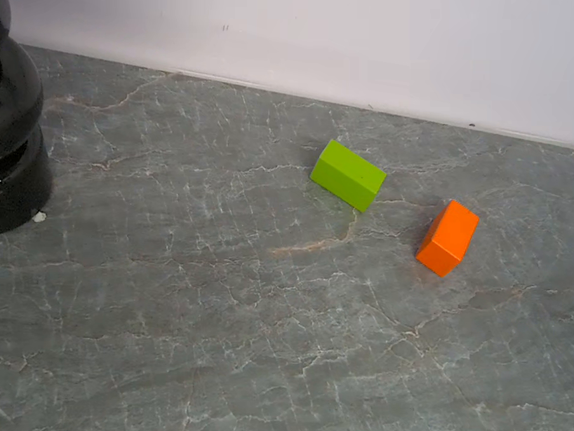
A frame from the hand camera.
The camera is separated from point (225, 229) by 356 millimetres.
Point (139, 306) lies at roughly 298 millimetres from the camera.
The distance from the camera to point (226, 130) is 419 millimetres.
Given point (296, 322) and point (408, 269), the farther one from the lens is point (408, 269).
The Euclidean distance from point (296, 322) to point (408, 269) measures 122 millimetres.
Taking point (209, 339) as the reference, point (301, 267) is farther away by 57 millimetres.
